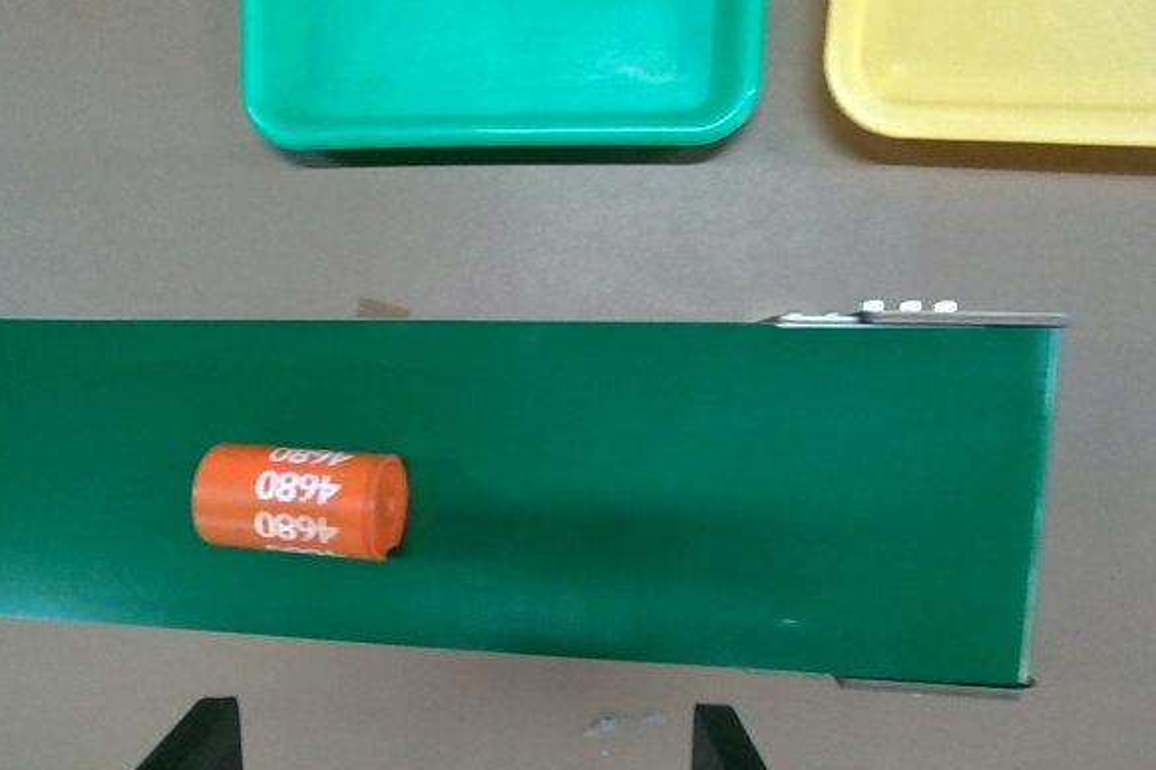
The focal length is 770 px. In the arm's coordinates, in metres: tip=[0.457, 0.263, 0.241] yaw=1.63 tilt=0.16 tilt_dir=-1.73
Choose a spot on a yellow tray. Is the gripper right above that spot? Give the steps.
Yellow tray: at (942, 50)
Going straight down, the gripper lands at: (557, 545)
Error right in the image ≈ 0.177 m
Error up in the image ≈ 0.223 m
Image right, in the arm's axes = (cos(yaw), sin(yaw)) = (cos(1.63), sin(1.63)) = (-0.059, 0.998)
Image up, in the arm's axes = (-sin(yaw), cos(yaw)) = (-0.998, -0.059)
Move = error right × image right + error up × image up = 0.177 × (-0.059, 0.998) + 0.223 × (-0.998, -0.059) = (-0.233, 0.163) m
New position = tip + move = (0.457, 0.263) + (-0.233, 0.163) = (0.224, 0.426) m
Distance to move = √((-0.233)² + 0.163²) = 0.284 m
Lined up (within 0.02 m)? 0.284 ≥ 0.02, so no
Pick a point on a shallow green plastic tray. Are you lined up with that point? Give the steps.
Shallow green plastic tray: at (367, 52)
Going straight down, the gripper lands at: (557, 545)
Error right in the image ≈ -0.102 m
Error up in the image ≈ 0.242 m
Image right, in the arm's axes = (cos(yaw), sin(yaw)) = (cos(1.63), sin(1.63)) = (-0.059, 0.998)
Image up, in the arm's axes = (-sin(yaw), cos(yaw)) = (-0.998, -0.059)
Move = error right × image right + error up × image up = -0.102 × (-0.059, 0.998) + 0.242 × (-0.998, -0.059) = (-0.235, -0.116) m
New position = tip + move = (0.457, 0.263) + (-0.235, -0.116) = (0.222, 0.147) m
Distance to move = √((-0.235)² + (-0.116)²) = 0.262 m
Lined up (within 0.02 m)? 0.262 ≥ 0.02, so no
